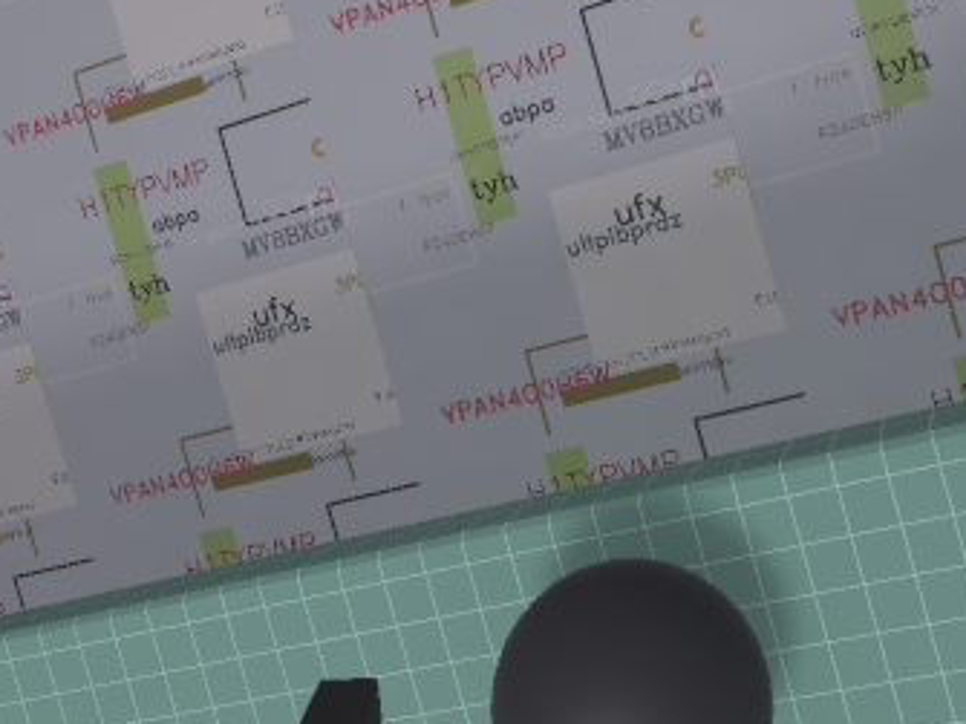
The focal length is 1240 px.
> hand lined up w/ the spot at pixel (878,575) to within 4 centimeters?
(A) Yes (B) No
(B)
> Quick one: lateral offset from the jaws to the ball located at (632,679)?
1.3 centimeters left
> Measured only along the gripper's pointing direction, how far away from the fingertips is the ball located at (632,679)?
(A) 7.5 centimeters (B) 11.6 centimeters (C) 17.8 centimeters
(B)
